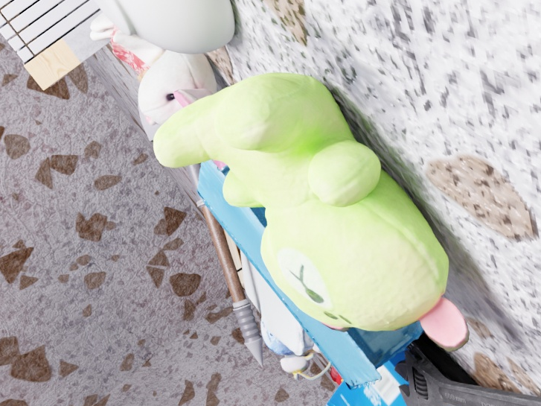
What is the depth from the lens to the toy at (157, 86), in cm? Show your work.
Edge pixels: (100, 14), (163, 123)
Real size across the line of sight ≈ 12.1 cm
Apparent size = √((163 − 100)² + (123 − 14)²) = 126 px
Focal length ≈ 680 px
Distance = focal length × real size ÷ apparent size = 680 × 12.1 ÷ 126 = 65.3 cm
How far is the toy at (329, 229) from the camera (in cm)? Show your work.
Edge pixels: (214, 93), (458, 348)
Real size across the line of sight ≈ 22.1 cm
Apparent size = √((458 − 214)² + (348 − 93)²) = 353 px
Distance = focal length × real size ÷ apparent size = 680 × 22.1 ÷ 353 = 42.6 cm
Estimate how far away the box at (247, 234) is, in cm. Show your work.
Edge pixels: (200, 165), (417, 338)
Real size across the line of sight ≈ 23.6 cm
Apparent size = √((417 − 200)² + (338 − 165)²) = 278 px
Distance = focal length × real size ÷ apparent size = 680 × 23.6 ÷ 278 = 57.7 cm
